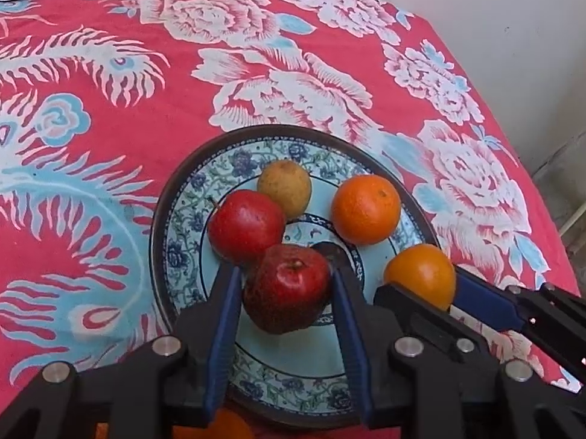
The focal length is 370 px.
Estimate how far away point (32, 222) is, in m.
0.13
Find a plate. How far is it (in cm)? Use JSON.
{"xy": [289, 377], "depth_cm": 13.3}
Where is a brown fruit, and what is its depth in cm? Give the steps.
Position in the image: (283, 181)
Edge pixels: (266, 166), (307, 204)
Size in the image = √((307 - 266)² + (204 - 166)²) = 56 px
Actual size ≈ 2.5 cm
Distance = focal length × actual size / size in the image = 370 × 2.5 / 56 = 16.5 cm
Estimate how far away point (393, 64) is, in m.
0.33
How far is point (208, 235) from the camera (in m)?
0.16
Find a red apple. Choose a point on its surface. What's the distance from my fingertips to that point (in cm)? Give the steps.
Where the fingertips would meet: at (280, 277), depth ≈ 13.1 cm
Red apple: at (286, 292), depth ≈ 11.2 cm
Forward = object depth - fingertip depth = 11.2 - 13.1 = -1.9 cm
Right of the fingertips ≈ 0.2 cm
Down from the fingertips ≈ 0.0 cm
Total distance = √(forward² + right² + down²) = √((-1.9)² + 0.2² + 0.0²) = 1.9 cm
